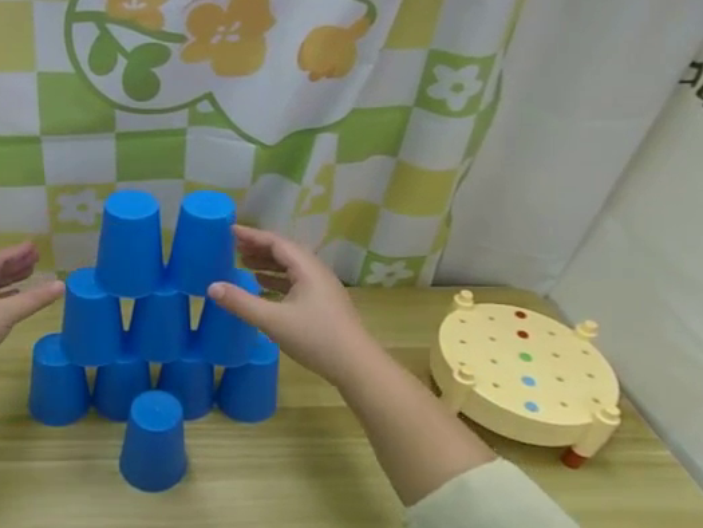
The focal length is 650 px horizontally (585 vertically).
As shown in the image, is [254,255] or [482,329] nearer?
[254,255]

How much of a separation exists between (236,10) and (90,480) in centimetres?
47.8

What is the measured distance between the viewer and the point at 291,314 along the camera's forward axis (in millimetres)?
443

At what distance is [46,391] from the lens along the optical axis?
22.24 inches

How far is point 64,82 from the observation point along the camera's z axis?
540 mm

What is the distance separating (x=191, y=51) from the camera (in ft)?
1.817

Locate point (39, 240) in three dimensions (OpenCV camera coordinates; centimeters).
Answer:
(-33.4, -2.3, 65.8)

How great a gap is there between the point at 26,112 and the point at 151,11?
0.539ft

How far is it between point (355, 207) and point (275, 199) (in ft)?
0.363

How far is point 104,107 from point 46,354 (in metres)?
0.258

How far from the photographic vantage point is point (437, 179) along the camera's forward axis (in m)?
0.736

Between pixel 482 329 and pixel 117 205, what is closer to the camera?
pixel 117 205

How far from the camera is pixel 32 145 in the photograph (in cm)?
57.3

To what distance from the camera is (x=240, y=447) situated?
63.1 centimetres

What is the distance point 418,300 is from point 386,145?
0.902 ft

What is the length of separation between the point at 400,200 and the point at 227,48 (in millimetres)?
286

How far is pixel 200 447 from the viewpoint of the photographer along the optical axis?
2.033 ft

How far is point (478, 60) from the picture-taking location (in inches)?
25.05

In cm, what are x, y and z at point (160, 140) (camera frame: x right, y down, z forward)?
(-18.8, -13.7, 62.9)

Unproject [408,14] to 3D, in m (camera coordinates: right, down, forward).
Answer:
(0.054, -0.248, 0.594)
